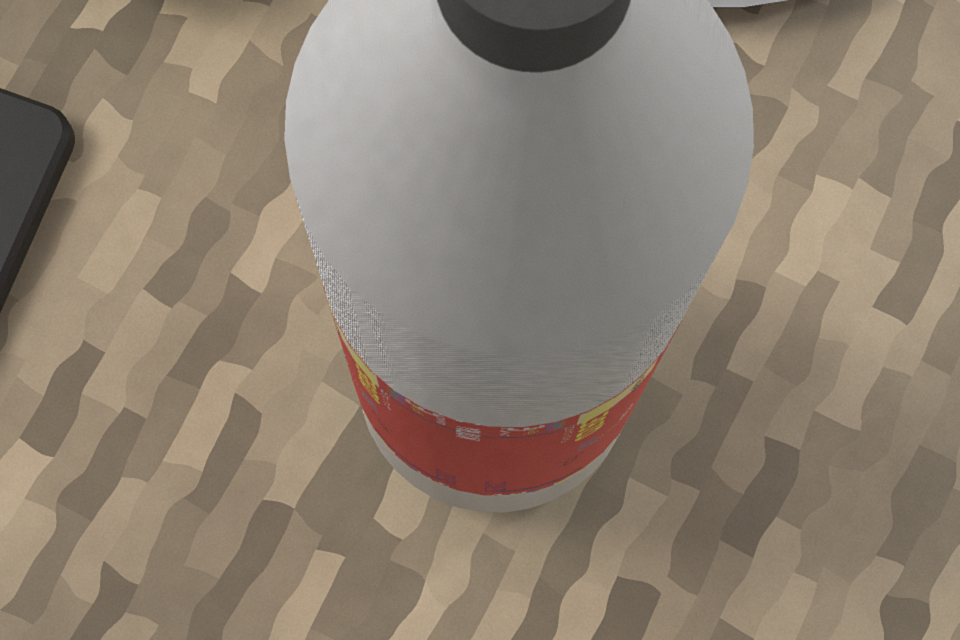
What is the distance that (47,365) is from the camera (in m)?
0.54

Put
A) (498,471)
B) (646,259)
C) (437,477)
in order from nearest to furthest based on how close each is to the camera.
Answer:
(646,259), (498,471), (437,477)

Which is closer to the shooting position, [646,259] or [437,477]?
[646,259]

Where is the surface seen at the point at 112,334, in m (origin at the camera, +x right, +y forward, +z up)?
(-0.119, 0.543, -0.005)

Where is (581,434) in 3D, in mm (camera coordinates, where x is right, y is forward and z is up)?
(25, 414, -28)

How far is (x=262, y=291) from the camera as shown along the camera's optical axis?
0.55 m

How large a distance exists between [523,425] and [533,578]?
15.9 cm

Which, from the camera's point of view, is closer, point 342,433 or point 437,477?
point 437,477

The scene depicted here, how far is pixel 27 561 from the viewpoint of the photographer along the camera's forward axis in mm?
526

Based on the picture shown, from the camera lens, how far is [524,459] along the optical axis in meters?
0.43

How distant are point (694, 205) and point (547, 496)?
232mm

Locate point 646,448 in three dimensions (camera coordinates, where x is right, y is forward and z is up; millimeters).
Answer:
(53, 536, -41)

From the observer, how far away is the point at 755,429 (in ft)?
1.77

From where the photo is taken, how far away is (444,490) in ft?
1.65

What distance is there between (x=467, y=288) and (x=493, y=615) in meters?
0.25

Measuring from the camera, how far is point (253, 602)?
0.52 metres

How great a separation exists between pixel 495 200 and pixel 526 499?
243 millimetres

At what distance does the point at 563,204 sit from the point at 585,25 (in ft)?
0.15

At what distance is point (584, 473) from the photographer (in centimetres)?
51.2

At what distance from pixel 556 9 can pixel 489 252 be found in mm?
60

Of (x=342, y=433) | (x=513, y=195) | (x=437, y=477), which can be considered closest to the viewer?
(x=513, y=195)

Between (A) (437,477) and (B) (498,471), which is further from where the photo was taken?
(A) (437,477)

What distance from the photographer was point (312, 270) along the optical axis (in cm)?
54.9
